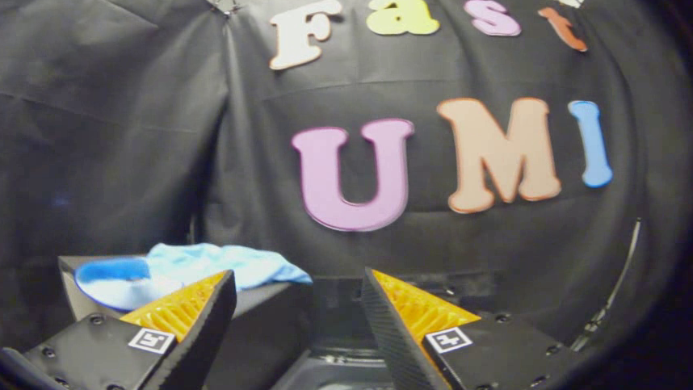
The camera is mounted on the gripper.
Point column 436, row 160 lies at roughly 606 mm from the camera.
The z-distance from the camera to point column 366, row 183 is 639 mm.
distance from point column 338, row 99 to point column 518, row 140 is roughly 498 mm
